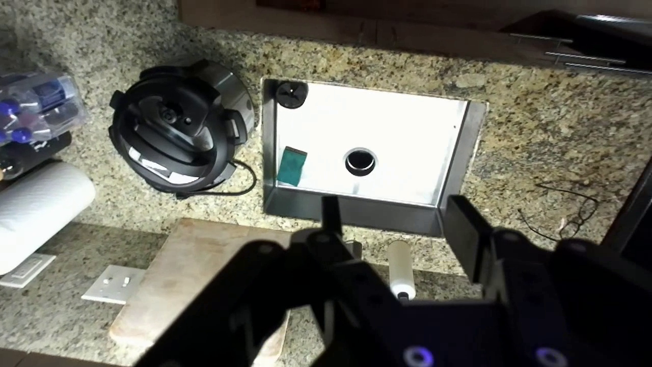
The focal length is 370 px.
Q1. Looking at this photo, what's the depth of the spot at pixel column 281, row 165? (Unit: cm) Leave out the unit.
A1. 115.2

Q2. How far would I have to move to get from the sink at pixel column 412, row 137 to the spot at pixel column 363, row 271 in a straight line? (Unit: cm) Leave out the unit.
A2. 99.1

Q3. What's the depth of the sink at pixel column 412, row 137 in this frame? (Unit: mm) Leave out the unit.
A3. 1051

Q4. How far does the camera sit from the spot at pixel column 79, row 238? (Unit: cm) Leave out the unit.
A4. 106.8

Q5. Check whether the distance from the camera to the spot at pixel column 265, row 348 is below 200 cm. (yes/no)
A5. Yes

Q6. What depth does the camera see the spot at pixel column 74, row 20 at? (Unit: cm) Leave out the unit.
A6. 85.3

